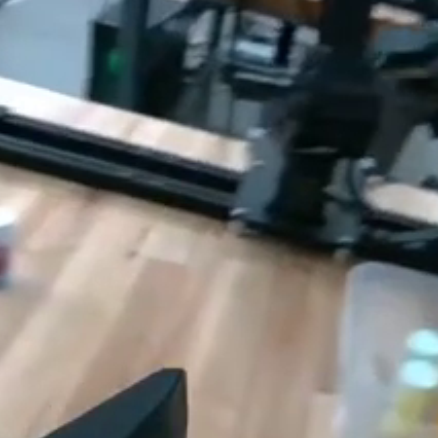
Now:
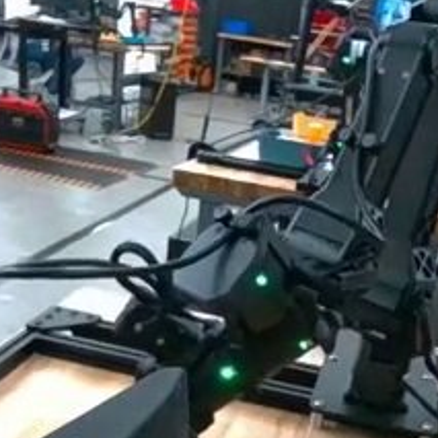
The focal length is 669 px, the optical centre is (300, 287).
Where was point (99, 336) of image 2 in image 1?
[8, 131]
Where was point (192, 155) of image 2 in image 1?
out of view
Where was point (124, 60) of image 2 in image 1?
out of view
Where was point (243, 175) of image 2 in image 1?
out of view
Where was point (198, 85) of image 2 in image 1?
out of view
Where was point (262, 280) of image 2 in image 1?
moved
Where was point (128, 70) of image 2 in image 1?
out of view
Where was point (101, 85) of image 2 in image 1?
out of view
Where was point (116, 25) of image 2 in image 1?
out of view
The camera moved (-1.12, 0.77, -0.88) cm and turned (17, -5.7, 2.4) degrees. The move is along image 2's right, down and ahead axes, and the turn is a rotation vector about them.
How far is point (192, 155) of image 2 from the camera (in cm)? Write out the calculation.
Same point in image 1: out of view, so can't triangulate
Estimated depth ≈ 186.6 cm
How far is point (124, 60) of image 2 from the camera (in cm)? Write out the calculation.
Same point in image 1: out of view, so can't triangulate
Estimated depth ≈ 508.8 cm
